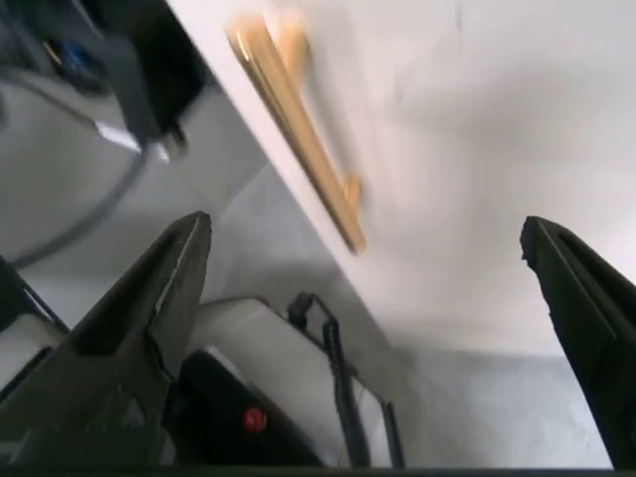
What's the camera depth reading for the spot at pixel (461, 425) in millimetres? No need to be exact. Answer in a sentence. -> The camera is separated from the spot at pixel (461, 425) by 673 millimeters.
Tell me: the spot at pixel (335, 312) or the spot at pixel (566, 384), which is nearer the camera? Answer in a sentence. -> Between the spot at pixel (335, 312) and the spot at pixel (566, 384), the one closer to the camera is the spot at pixel (566, 384).
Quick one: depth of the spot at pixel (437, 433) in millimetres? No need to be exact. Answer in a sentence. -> From the look of it, the spot at pixel (437, 433) is 678 millimeters from the camera.
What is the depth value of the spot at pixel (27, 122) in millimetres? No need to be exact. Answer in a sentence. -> Measured from the camera, the spot at pixel (27, 122) is 623 millimeters away.
